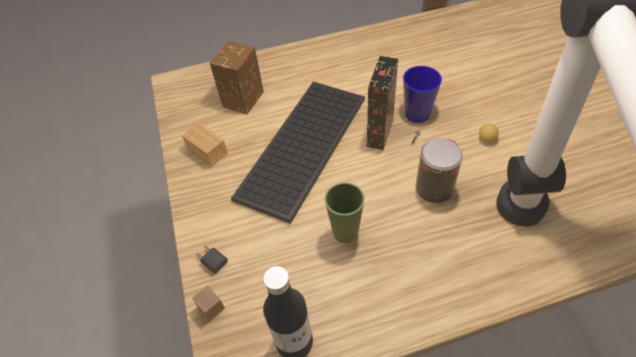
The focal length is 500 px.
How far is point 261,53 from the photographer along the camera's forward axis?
124.5cm

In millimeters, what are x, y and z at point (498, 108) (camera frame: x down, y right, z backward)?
(-154, 398, -1085)

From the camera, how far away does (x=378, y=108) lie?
37.04 inches

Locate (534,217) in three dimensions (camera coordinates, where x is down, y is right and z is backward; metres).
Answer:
(0.070, 0.385, -0.877)

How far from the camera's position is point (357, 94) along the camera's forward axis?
1117 mm

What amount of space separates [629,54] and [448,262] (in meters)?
0.45

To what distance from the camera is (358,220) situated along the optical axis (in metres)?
0.85

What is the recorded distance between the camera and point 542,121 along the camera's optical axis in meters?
0.74

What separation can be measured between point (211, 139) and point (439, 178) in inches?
18.08

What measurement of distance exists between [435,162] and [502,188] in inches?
5.99

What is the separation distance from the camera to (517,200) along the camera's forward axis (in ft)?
2.90

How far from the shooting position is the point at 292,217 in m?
0.94

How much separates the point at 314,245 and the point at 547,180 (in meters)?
0.41

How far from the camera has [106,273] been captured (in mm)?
1874

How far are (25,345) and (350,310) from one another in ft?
4.65

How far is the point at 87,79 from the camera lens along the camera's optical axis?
2542 millimetres

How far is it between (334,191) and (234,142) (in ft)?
1.02

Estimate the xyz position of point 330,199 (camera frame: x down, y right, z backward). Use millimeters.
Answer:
(36, 21, -861)
